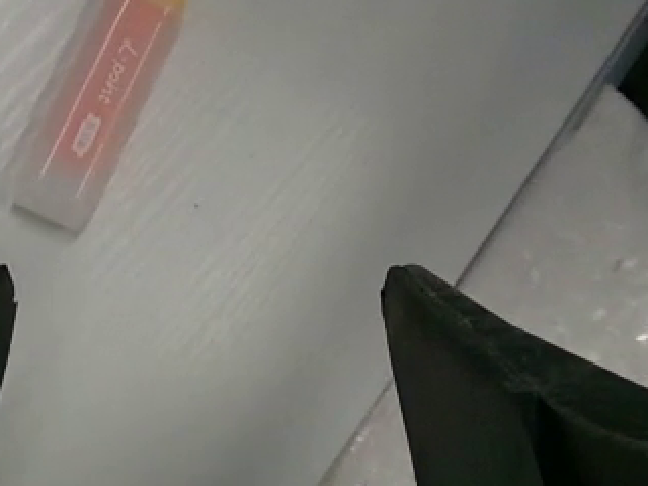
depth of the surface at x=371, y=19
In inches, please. Around 11.0 in.
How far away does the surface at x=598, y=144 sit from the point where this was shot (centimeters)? Around 32.6 cm.
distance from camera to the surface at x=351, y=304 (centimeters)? Around 28.1 cm.
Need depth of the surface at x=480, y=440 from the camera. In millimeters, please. Around 102 mm.
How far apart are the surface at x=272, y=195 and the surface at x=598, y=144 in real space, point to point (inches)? Around 5.5 in.
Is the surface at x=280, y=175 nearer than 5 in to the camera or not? No.
